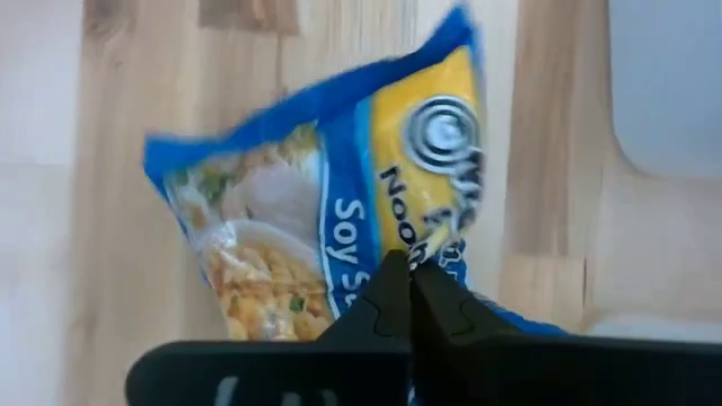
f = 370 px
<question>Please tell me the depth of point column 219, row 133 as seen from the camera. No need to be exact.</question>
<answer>15 cm</answer>
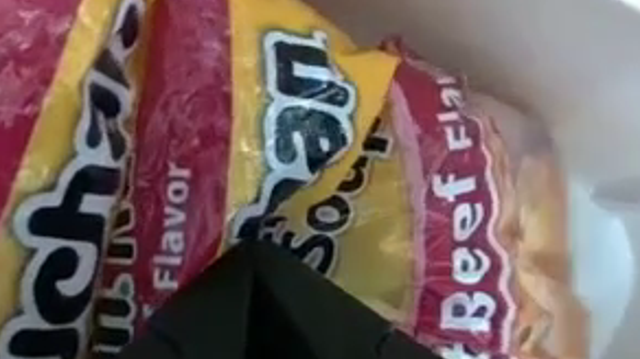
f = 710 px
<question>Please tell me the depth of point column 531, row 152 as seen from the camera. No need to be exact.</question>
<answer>14 cm</answer>
